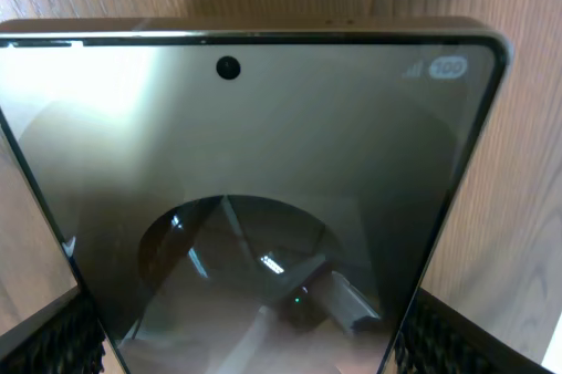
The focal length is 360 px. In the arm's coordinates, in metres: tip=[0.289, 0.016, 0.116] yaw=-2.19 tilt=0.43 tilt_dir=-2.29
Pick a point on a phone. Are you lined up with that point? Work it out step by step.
Phone: pixel (243, 148)
Spot straight below the gripper: (253, 303)
Error right in the picture ~ -0.005 m
Error up in the picture ~ 0.048 m
Picture right, in the arm's axes = (cos(yaw), sin(yaw)) = (cos(-2.19), sin(-2.19)) = (-0.580, -0.814)
Picture up, in the arm's axes = (-sin(yaw), cos(yaw)) = (0.814, -0.580)
Move = error right * picture right + error up * picture up = -0.005 * (-0.580, -0.814) + 0.048 * (0.814, -0.580) = (0.042, -0.024) m
New position = tip + move = (0.289, 0.016) + (0.042, -0.024) = (0.331, -0.008) m
Length of the move = sqrt(0.042**2 + (-0.024)**2) = 0.048 m
Lined up (within 0.02 m)? 0.048 >= 0.02, so no
